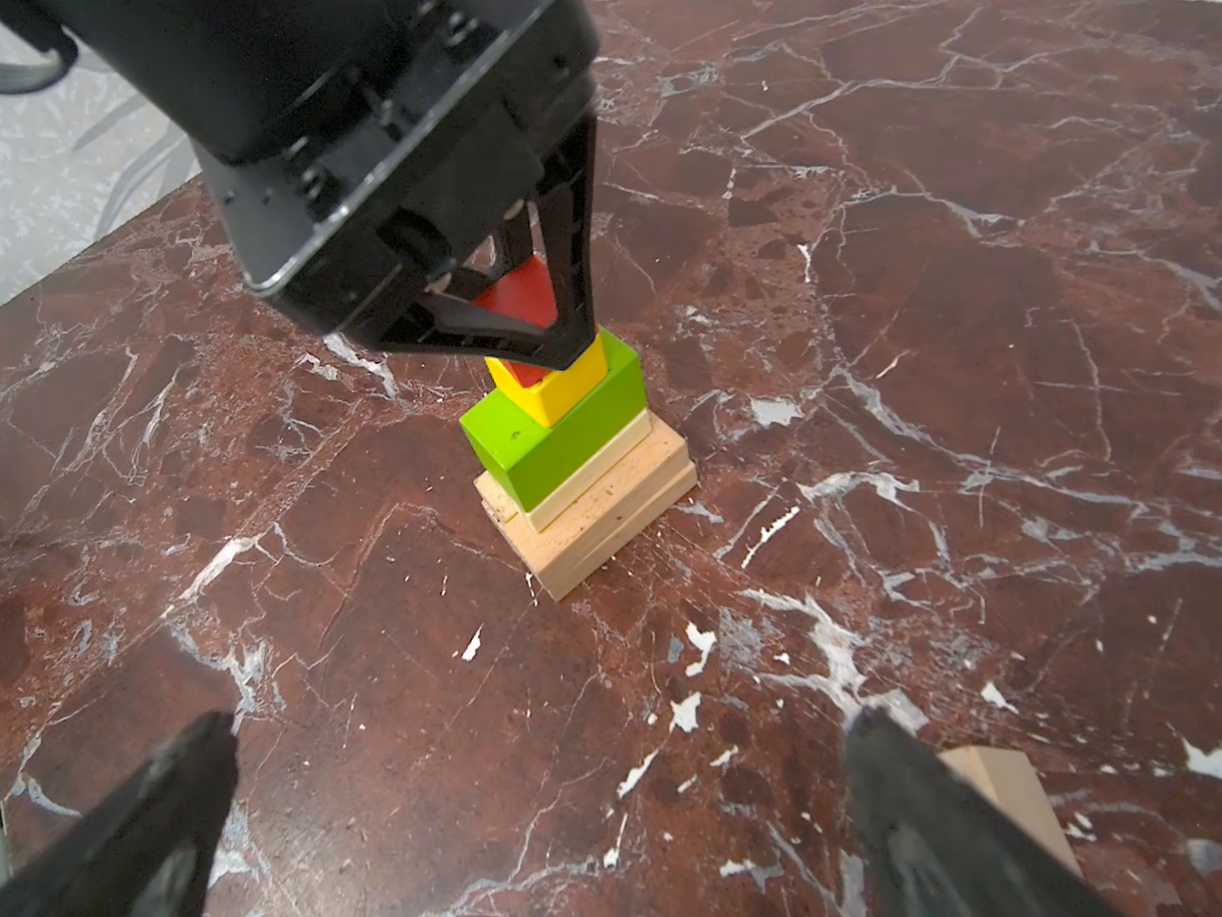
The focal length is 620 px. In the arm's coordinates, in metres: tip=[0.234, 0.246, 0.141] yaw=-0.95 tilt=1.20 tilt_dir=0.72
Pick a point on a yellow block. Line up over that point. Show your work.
Yellow block: at (548, 399)
Going straight down, the gripper lands at: (638, 856)
Offset right in the image ≈ -0.005 m
Offset up in the image ≈ 0.103 m
Image right, in the arm's axes = (cos(yaw), sin(yaw)) = (cos(-0.95), sin(-0.95)) = (0.582, -0.813)
Image up, in the arm's axes = (-sin(yaw), cos(yaw)) = (0.813, 0.582)
Move = offset right × image right + offset up × image up = -0.005 × (0.582, -0.813) + 0.103 × (0.813, 0.582) = (0.081, 0.064) m
Goal = tip + move = (0.234, 0.246) + (0.081, 0.064) = (0.315, 0.310) m
Distance to move = √(0.081² + 0.064²) = 0.103 m
Already lined up (within 0.02 m)? 0.103 ≥ 0.02, so no
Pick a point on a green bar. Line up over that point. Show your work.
Green bar: at (530, 457)
Going straight down, the gripper lands at: (638, 856)
Offset right in the image ≈ -0.015 m
Offset up in the image ≈ 0.096 m
Image right, in the arm's axes = (cos(yaw), sin(yaw)) = (cos(-0.95), sin(-0.95)) = (0.582, -0.813)
Image up, in the arm's axes = (-sin(yaw), cos(yaw)) = (0.813, 0.582)
Move = offset right × image right + offset up × image up = -0.015 × (0.582, -0.813) + 0.096 × (0.813, 0.582) = (0.069, 0.068) m
Goal = tip + move = (0.234, 0.246) + (0.069, 0.068) = (0.303, 0.314) m
Distance to move = √(0.069² + 0.068²) = 0.097 m
Already lined up (within 0.02 m)? 0.097 ≥ 0.02, so no
